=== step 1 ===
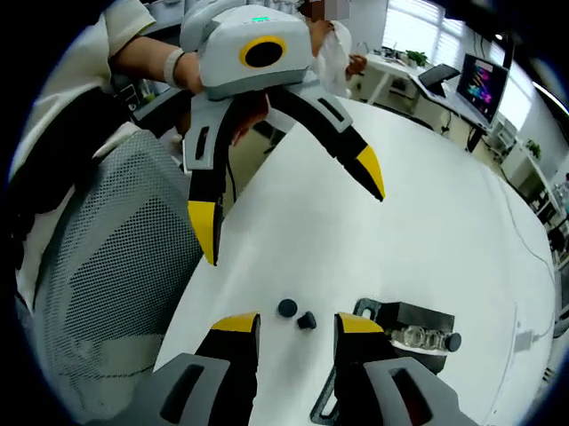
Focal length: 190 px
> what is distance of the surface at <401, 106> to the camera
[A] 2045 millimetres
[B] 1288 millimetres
[A] 2045 millimetres
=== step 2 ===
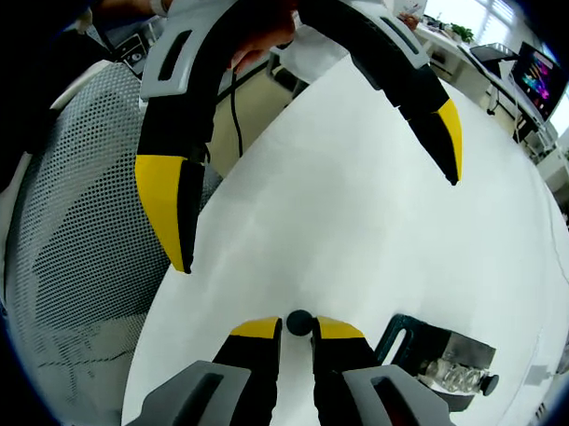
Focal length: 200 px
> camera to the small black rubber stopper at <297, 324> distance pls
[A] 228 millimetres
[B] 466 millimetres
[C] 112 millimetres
[C] 112 millimetres
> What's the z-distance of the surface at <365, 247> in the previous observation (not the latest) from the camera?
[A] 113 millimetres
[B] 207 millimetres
[B] 207 millimetres
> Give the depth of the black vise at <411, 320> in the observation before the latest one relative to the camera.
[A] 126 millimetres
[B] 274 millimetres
[A] 126 millimetres
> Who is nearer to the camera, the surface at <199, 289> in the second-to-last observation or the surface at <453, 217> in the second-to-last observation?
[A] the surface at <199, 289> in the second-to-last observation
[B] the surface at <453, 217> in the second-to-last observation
[A] the surface at <199, 289> in the second-to-last observation
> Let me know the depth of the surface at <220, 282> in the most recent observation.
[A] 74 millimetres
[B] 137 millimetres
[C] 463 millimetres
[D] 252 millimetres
[B] 137 millimetres
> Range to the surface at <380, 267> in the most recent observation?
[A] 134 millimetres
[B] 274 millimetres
[A] 134 millimetres
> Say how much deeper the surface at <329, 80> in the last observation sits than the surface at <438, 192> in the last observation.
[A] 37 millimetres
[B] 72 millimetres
[B] 72 millimetres
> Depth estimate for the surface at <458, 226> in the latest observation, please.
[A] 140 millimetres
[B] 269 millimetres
[A] 140 millimetres
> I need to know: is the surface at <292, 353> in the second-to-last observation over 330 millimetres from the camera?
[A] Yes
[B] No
[B] No
